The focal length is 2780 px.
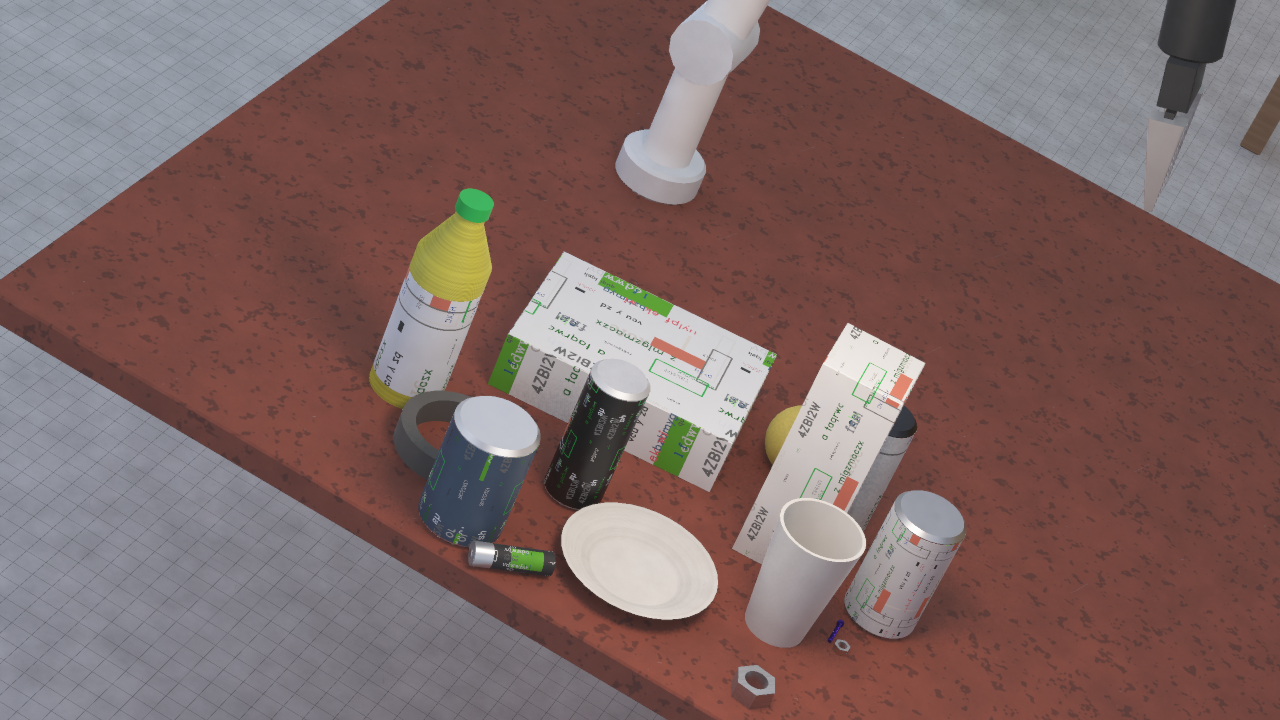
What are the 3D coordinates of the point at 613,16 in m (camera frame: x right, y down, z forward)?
(-0.029, -0.382, 3.092)

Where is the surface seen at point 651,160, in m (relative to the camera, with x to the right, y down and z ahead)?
(0.012, -0.202, 2.813)

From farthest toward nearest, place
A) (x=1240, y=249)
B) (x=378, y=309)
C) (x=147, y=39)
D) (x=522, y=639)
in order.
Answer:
1. (x=1240, y=249)
2. (x=147, y=39)
3. (x=522, y=639)
4. (x=378, y=309)

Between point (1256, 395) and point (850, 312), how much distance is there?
47.0 centimetres

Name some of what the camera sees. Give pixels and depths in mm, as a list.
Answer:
- can [905,564]: 2348 mm
- cup [802,569]: 2282 mm

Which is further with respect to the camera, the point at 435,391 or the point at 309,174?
the point at 309,174

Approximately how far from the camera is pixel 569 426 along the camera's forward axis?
2.360 metres

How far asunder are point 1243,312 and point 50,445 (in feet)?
4.449

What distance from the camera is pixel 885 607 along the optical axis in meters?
2.376

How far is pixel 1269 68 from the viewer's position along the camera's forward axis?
513.2cm

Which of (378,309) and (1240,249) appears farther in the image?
(1240,249)

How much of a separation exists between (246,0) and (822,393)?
1.998 m

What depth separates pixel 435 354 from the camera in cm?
238.6

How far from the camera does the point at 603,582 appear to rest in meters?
2.325

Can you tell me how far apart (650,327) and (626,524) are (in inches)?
9.11

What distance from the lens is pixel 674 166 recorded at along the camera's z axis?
281.4 centimetres

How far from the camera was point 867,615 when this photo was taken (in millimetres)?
2387

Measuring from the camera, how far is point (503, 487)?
89.21 inches
